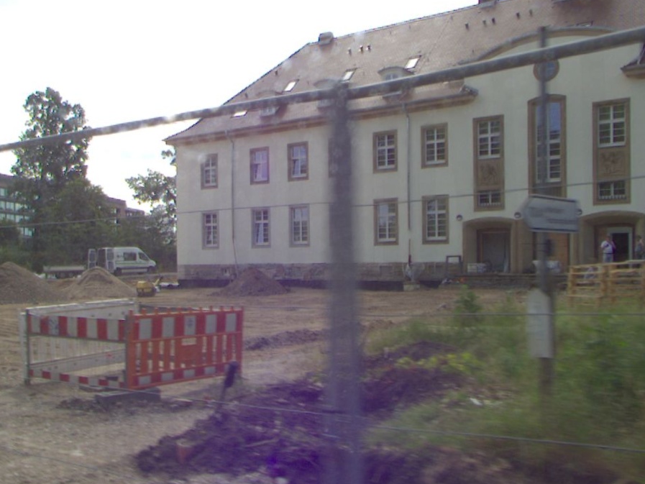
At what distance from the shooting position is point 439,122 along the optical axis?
3914 cm

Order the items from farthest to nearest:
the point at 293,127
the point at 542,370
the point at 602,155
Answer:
the point at 293,127, the point at 602,155, the point at 542,370

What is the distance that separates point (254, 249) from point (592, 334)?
38.8m

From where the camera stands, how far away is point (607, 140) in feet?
114

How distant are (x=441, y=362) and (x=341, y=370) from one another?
1.79 meters

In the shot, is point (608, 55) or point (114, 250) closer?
point (608, 55)

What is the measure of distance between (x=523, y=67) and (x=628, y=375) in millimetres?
4339

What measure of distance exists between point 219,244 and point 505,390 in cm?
4160

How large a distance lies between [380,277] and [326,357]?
29582mm

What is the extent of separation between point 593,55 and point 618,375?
180 inches

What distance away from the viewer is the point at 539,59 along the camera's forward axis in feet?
5.83

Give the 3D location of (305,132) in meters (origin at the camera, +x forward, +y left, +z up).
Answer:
(43.62, 1.09, 6.44)

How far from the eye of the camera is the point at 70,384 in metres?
9.66

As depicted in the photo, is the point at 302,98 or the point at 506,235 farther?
the point at 506,235

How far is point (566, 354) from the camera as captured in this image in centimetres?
633

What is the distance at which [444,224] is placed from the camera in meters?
39.1

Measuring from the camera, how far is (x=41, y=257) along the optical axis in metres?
73.2

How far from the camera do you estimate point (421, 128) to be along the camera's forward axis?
3968 centimetres

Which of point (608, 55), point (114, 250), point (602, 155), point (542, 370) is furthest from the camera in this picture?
point (114, 250)

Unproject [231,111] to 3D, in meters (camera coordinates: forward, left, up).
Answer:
(2.22, 0.29, 0.39)

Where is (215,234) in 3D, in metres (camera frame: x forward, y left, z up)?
(47.64, 7.37, 0.52)

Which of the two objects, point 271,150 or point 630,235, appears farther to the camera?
point 271,150

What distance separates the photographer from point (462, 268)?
126 feet
